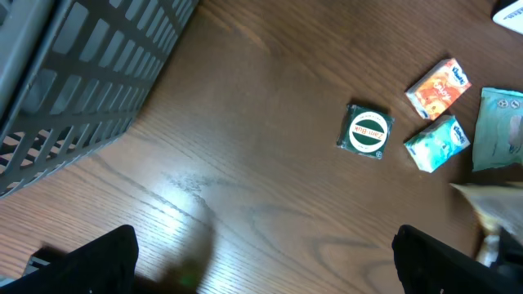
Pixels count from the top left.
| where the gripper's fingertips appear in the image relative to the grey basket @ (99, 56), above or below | below |
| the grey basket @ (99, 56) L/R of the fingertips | left |
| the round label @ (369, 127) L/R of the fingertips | right |
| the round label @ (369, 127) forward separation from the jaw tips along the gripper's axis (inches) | 11 |
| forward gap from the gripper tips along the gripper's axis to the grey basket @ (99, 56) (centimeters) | 11 |
